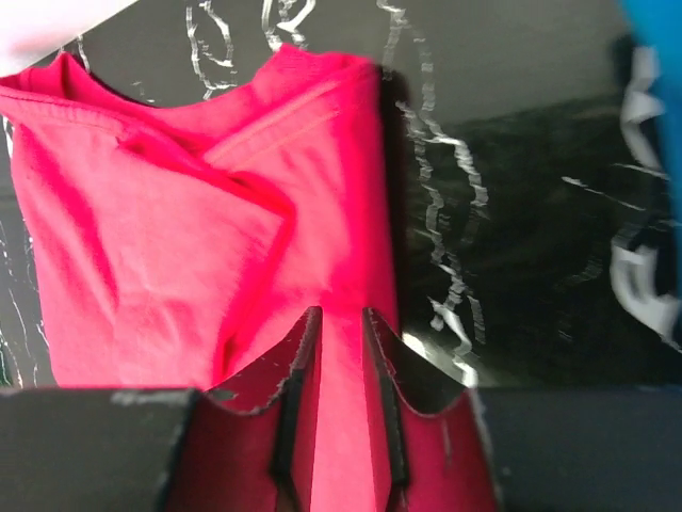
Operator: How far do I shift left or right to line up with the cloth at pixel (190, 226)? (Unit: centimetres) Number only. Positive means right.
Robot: -6.4
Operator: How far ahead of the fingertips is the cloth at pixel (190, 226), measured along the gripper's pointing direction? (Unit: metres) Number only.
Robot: 0.044
